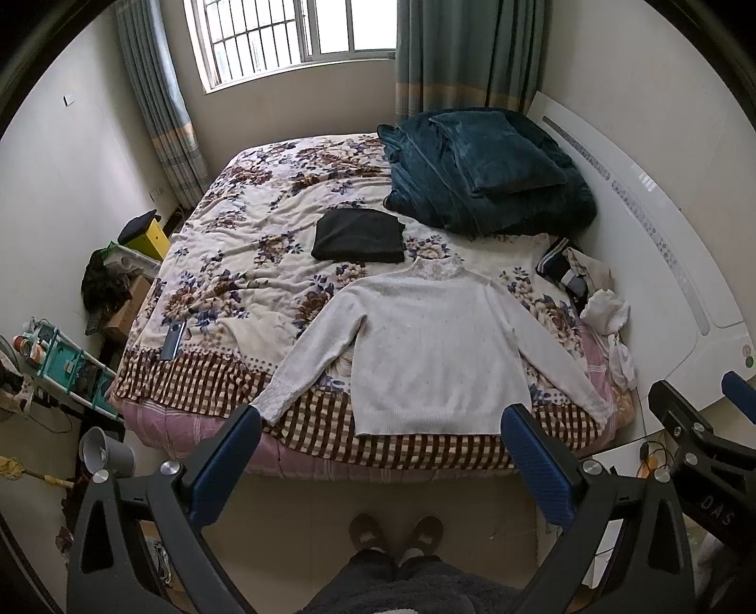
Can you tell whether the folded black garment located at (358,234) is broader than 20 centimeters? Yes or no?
Yes
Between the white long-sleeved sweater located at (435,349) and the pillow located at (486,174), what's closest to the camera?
The white long-sleeved sweater
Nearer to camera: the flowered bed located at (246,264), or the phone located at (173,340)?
The phone
